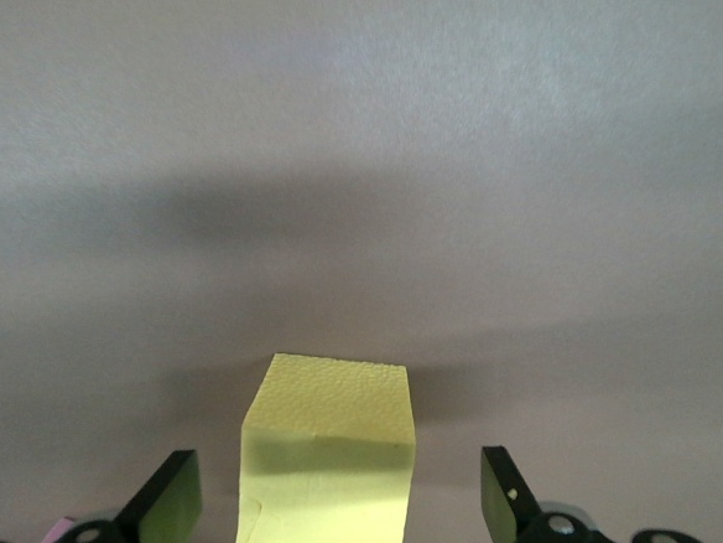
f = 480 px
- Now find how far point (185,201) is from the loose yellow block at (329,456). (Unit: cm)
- 11.6 centimetres.
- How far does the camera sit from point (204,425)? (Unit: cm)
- 22.6 centimetres.
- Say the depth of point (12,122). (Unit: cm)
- 19.1 centimetres.
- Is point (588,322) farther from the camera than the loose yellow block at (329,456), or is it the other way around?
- Point (588,322).
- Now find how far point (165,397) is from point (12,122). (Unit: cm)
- 13.0 centimetres.
